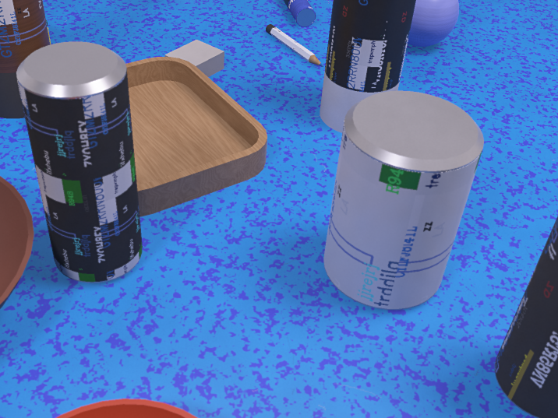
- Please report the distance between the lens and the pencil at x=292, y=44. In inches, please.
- Seen from the camera, the pencil at x=292, y=44 lies at a depth of 25.4 in.
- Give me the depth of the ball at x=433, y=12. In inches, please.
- The depth of the ball at x=433, y=12 is 24.7 in.
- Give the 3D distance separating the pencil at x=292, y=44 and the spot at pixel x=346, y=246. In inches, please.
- The distance of the pencil at x=292, y=44 from the spot at pixel x=346, y=246 is about 12.3 in.
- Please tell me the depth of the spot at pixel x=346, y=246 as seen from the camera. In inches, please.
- The depth of the spot at pixel x=346, y=246 is 15.3 in.
